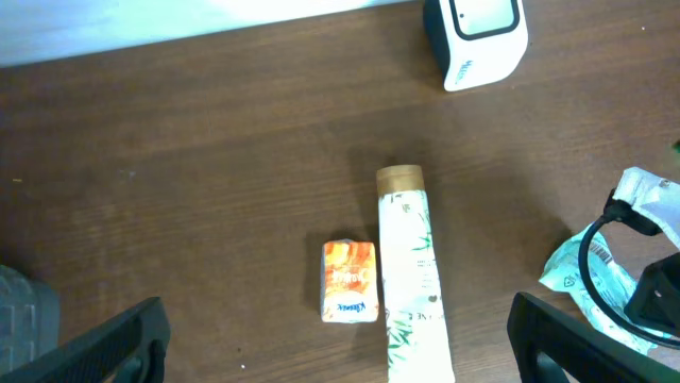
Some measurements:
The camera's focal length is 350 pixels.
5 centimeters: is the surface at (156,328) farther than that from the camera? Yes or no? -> yes
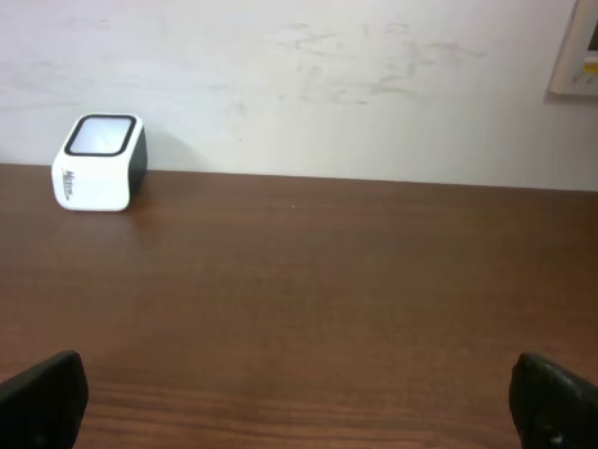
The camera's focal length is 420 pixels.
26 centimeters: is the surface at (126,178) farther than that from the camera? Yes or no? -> yes
